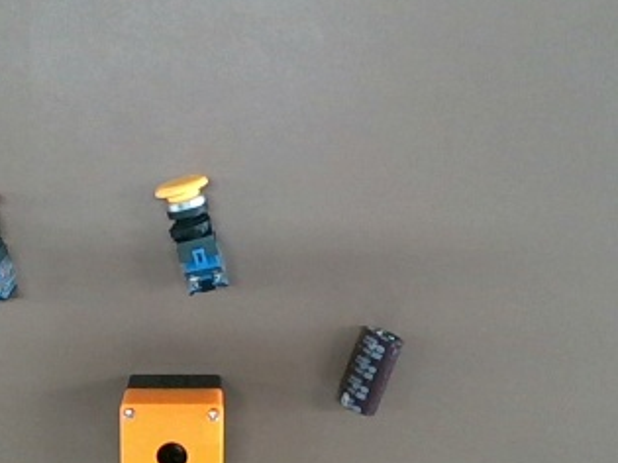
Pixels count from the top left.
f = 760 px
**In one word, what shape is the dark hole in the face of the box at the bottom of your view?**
Round.

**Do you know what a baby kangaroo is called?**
A baby kangaroo is called a joey.

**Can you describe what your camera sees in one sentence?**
I see a few electrical parts spread out on a plain grey-brown surface, including a push button with a yellow cap, a dark cylindrical component, and part of an orange box with a hole in it.

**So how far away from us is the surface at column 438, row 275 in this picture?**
Somewhere near 59.3 centimetres.

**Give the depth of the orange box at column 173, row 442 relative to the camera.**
52.3 centimetres from the camera.

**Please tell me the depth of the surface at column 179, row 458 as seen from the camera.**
I'd estimate 54.2 centimetres.

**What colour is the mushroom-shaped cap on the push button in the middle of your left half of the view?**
The cap is yellow.

